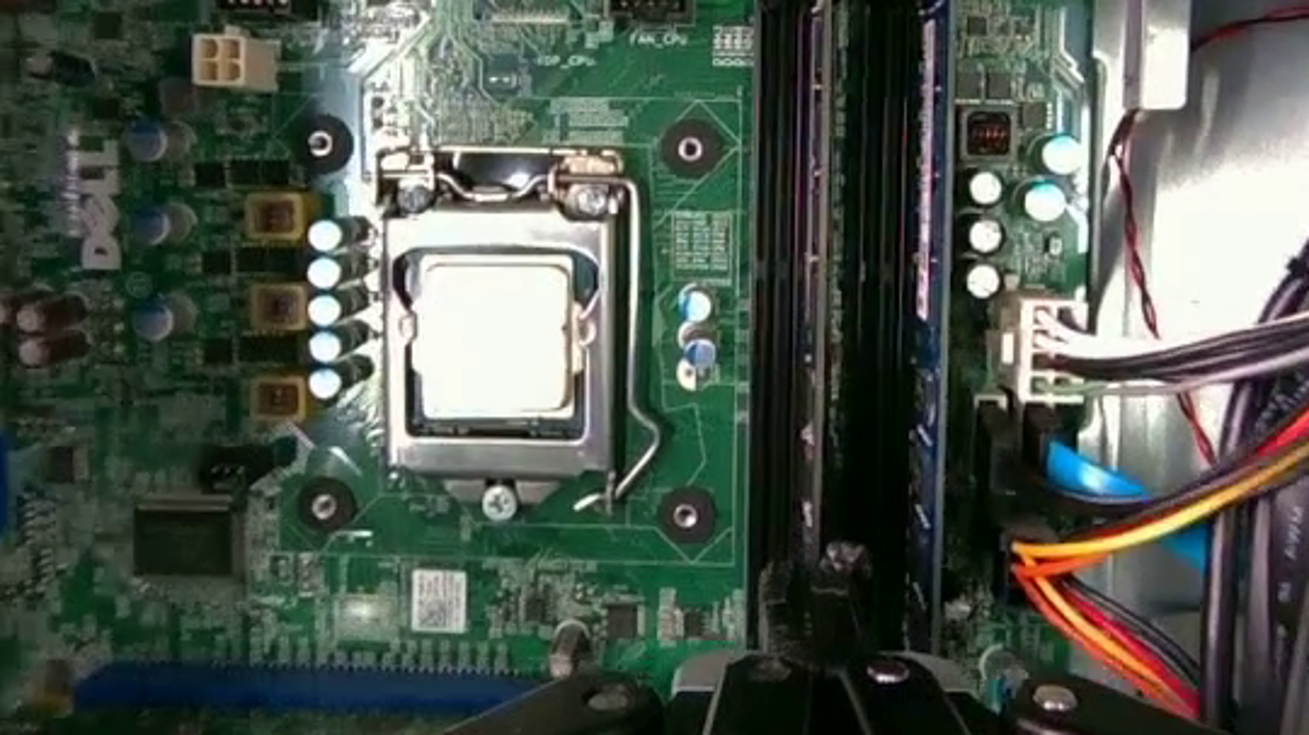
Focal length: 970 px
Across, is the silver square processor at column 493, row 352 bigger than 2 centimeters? Yes.
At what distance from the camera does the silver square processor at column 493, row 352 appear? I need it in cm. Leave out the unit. 19.1
